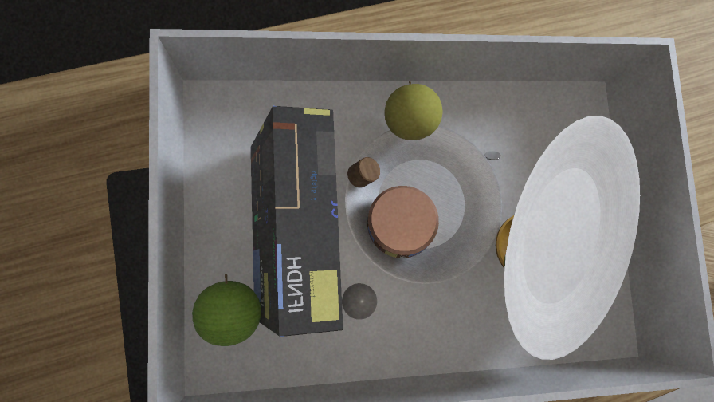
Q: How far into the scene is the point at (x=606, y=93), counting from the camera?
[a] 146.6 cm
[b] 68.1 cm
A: b
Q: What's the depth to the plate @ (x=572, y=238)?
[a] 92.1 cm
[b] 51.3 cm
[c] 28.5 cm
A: b
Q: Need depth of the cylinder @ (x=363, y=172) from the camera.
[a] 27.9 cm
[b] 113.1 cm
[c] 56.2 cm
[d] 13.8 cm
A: c
